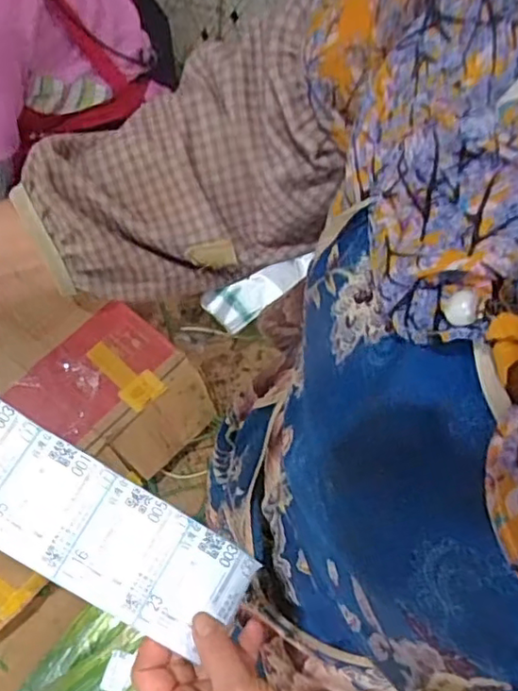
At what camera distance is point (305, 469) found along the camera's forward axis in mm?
280

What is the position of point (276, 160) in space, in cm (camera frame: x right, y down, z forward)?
(0.6, -8.8, 34.7)

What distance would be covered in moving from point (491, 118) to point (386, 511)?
0.13m

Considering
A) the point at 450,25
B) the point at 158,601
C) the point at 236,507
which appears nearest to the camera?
the point at 450,25

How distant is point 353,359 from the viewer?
273mm

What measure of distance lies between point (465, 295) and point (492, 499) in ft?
0.23

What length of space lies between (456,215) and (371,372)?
2.41 inches

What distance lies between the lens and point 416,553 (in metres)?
0.22

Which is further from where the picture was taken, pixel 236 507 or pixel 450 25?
pixel 236 507

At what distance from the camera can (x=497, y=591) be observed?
20.3 cm

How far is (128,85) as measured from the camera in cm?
115.2

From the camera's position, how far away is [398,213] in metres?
0.26

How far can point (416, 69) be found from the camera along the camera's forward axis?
27.0 centimetres

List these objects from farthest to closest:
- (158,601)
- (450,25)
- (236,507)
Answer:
(236,507)
(158,601)
(450,25)

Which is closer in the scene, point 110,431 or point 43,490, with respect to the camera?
point 43,490

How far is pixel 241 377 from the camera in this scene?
1.39m

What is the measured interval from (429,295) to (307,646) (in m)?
0.32

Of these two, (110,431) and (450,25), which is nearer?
(450,25)

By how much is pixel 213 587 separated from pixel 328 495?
12.9 cm

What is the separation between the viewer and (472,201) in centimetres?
24.2

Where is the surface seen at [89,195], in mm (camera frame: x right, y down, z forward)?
(-93, -76, 348)

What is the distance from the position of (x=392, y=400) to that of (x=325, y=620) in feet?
0.81

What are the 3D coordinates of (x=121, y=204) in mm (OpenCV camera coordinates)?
(-78, -73, 361)
